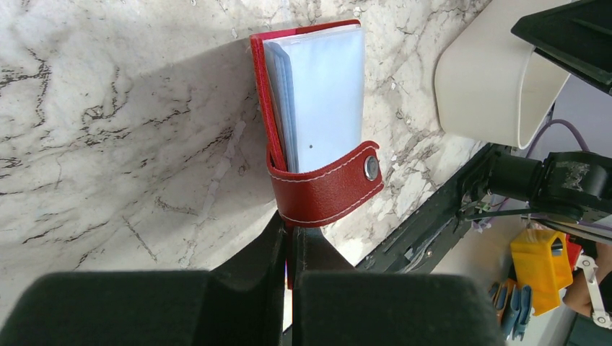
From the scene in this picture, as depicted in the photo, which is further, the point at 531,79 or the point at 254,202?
the point at 531,79

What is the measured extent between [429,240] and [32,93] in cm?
40.0

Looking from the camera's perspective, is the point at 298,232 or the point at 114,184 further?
the point at 114,184

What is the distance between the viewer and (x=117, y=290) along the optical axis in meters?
0.03

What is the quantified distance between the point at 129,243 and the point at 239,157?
71 mm

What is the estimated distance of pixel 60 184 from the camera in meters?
0.13

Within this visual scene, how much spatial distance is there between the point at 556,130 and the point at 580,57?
1.813 feet

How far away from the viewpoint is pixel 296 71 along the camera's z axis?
6.85 inches

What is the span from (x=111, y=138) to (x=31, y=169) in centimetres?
3.0

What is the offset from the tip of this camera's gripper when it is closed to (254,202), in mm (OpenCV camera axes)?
(-27, -2, 49)

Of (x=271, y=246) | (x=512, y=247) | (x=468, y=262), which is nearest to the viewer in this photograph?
(x=271, y=246)

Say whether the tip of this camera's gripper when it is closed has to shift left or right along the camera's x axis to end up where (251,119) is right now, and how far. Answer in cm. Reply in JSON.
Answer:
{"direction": "left", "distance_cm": 2.6}

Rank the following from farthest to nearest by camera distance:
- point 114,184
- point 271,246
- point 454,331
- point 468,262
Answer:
1. point 468,262
2. point 114,184
3. point 271,246
4. point 454,331

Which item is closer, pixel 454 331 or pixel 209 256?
pixel 454 331

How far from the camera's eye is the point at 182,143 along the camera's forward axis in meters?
0.16

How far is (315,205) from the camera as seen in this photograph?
10.8 centimetres

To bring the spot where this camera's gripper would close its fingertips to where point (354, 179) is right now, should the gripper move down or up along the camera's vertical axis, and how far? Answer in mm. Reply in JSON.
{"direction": "up", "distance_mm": 18}

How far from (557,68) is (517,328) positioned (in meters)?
0.59

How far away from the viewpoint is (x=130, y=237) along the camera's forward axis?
15.3cm

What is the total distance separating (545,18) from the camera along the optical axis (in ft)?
0.76

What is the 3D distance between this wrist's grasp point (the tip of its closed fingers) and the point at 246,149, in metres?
0.06

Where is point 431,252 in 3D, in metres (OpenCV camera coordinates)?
(0.163, 0.100, 0.414)

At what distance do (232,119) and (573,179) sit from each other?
16.46 inches

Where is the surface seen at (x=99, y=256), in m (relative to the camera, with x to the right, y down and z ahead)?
(-0.098, 0.037, 0.145)

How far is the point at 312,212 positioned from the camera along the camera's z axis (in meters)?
0.11

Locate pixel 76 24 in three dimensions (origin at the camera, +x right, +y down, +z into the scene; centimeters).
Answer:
(-8.9, -5.8, 11.9)

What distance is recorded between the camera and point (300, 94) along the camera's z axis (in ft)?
0.60
